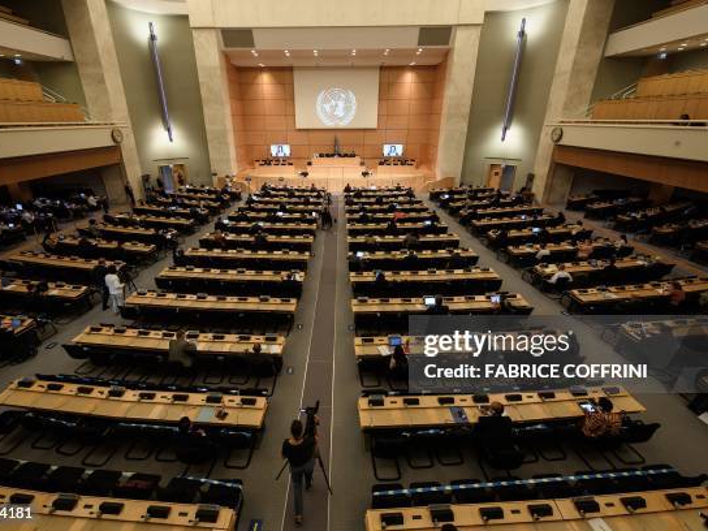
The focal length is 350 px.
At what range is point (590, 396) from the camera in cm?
647

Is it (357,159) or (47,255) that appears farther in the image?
(357,159)

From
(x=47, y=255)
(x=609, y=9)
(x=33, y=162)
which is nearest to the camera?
(x=47, y=255)

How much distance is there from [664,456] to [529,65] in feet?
77.4

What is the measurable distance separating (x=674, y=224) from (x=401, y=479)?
57.3 feet

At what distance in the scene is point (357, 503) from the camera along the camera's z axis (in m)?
5.35

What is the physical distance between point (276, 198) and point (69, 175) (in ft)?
44.3

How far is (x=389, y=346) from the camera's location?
292 inches

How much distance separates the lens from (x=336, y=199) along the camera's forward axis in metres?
22.1

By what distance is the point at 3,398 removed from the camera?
583 centimetres

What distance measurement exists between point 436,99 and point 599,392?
2562 centimetres

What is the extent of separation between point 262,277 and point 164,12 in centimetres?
2220

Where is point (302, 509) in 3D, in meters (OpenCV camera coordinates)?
(-0.77, 3.59, 5.11)

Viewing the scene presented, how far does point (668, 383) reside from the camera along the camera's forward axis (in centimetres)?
802

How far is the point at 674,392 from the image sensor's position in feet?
25.6

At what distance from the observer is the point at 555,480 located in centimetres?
510

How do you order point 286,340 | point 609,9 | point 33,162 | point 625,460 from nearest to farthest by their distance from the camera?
point 625,460 < point 286,340 < point 33,162 < point 609,9

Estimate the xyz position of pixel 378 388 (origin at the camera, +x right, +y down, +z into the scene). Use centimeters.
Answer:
(49, 261, 746)

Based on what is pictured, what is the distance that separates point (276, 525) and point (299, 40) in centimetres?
2522

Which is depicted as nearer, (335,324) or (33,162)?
(335,324)

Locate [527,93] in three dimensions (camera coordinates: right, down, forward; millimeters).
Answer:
(11106, -11093, 23152)

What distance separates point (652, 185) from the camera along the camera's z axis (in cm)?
1981

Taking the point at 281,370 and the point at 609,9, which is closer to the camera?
the point at 281,370
